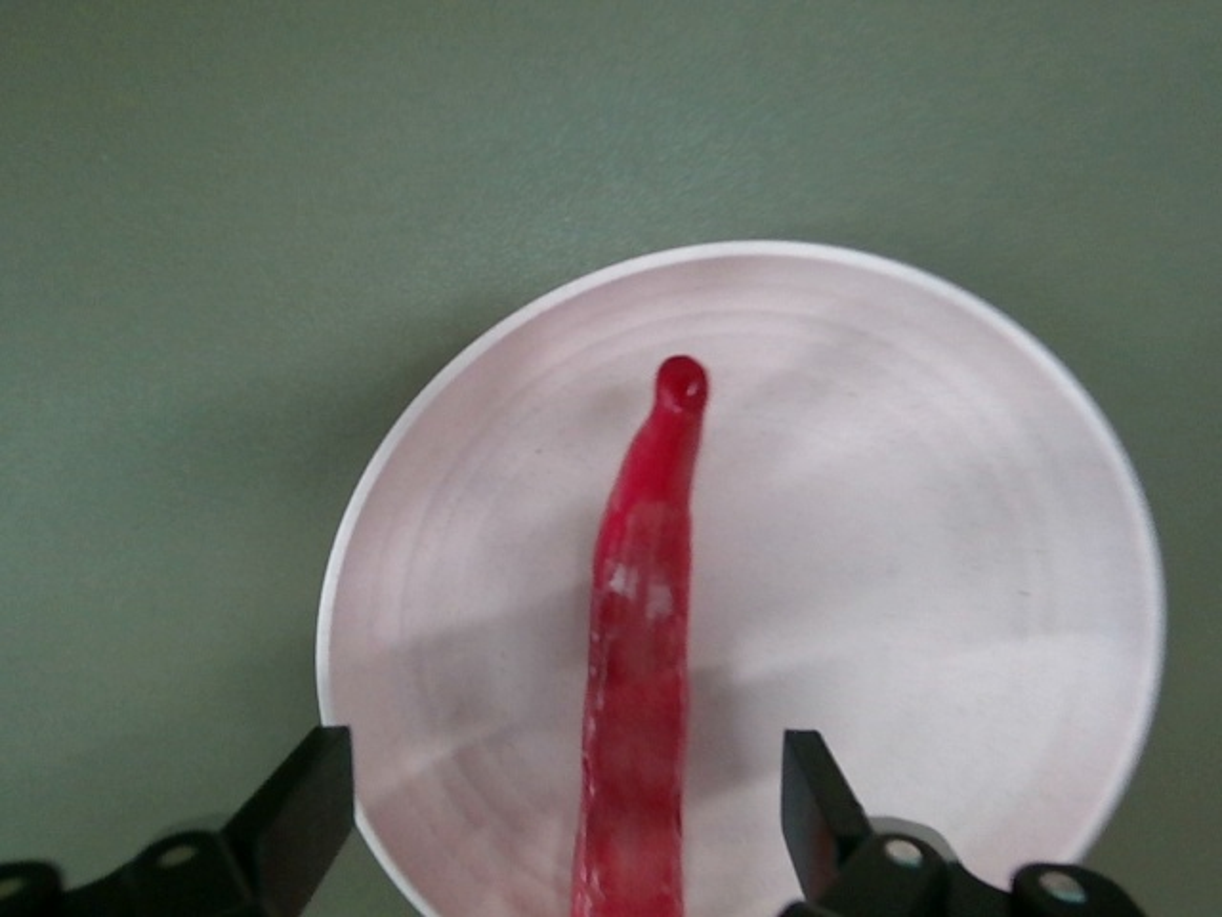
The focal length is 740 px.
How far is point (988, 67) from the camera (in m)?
0.174
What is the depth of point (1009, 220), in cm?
18.1
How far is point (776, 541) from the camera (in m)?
0.190
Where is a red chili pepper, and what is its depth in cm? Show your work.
Position in the image: (634, 736)
Endpoints: (590, 634), (685, 638)
Apparent span = sqrt((685 - 590)^2 + (638 - 634)^2) = 95 px
Actual span: about 2.2 cm
Distance = focal length * actual span / apparent span = 740 * 2.2 / 95 = 17.1 cm
